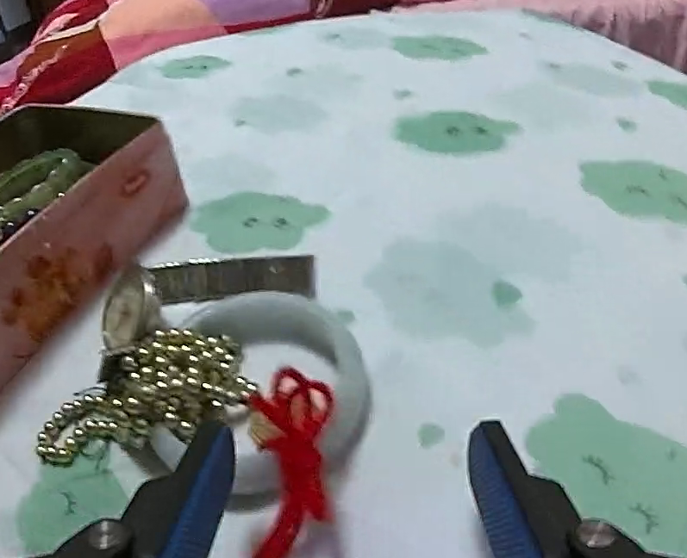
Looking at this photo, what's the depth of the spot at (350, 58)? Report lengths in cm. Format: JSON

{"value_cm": 35.2}

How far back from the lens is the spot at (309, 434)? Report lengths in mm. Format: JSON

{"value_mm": 133}

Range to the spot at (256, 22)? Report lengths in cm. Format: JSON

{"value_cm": 85.2}

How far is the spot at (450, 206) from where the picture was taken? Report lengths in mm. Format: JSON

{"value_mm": 222}

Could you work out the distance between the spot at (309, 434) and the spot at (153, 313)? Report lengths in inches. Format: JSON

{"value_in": 3.1}

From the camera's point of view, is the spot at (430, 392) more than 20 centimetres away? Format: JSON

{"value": false}

